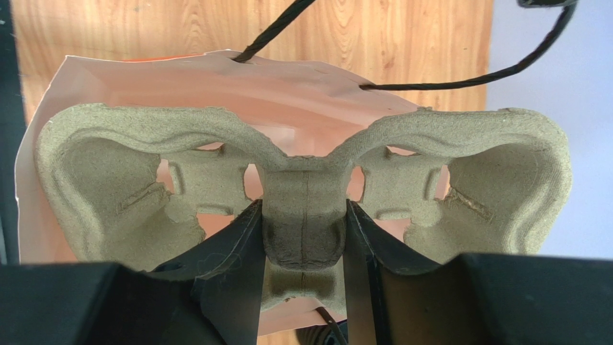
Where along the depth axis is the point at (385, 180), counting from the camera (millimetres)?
164

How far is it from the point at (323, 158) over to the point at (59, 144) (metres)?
0.095

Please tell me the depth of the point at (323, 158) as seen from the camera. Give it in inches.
4.4

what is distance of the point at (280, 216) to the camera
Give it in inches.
4.7

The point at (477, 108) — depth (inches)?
23.2

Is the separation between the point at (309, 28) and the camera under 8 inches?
No

